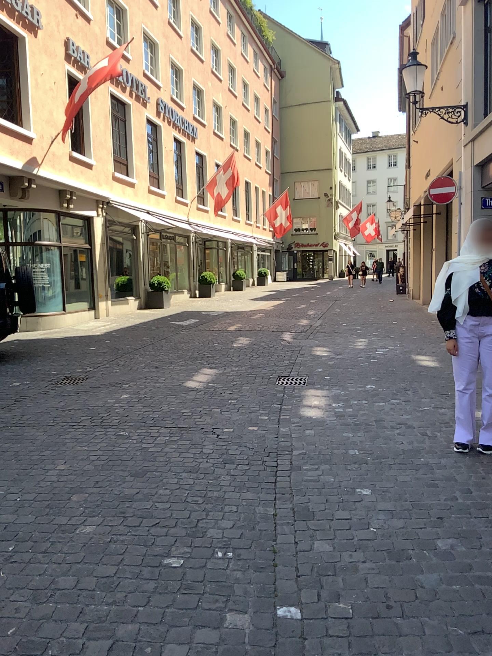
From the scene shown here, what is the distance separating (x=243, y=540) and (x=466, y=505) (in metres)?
1.30

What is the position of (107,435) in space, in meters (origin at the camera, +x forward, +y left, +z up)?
(4.49, 1.14, -0.90)

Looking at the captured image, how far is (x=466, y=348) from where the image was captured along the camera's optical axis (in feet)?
12.5

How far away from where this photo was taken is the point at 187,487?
343cm

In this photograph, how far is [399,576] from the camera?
94.1 inches

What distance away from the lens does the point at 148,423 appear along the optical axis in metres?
4.86

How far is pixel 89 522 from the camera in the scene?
293 cm

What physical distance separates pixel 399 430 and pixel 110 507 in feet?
7.99

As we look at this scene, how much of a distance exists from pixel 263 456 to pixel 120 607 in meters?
1.92

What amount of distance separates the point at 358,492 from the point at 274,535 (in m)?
0.75

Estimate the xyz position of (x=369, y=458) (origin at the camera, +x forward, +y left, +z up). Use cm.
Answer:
(387, -86, -94)

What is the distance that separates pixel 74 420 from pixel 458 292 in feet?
11.3

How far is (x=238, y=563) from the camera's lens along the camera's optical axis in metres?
2.54

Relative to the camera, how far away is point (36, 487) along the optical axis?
3.44 meters

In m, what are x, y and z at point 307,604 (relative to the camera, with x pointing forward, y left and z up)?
(2.21, -0.24, -1.13)

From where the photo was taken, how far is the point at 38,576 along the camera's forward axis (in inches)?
94.6

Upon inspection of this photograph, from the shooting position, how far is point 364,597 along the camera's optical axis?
2.25m
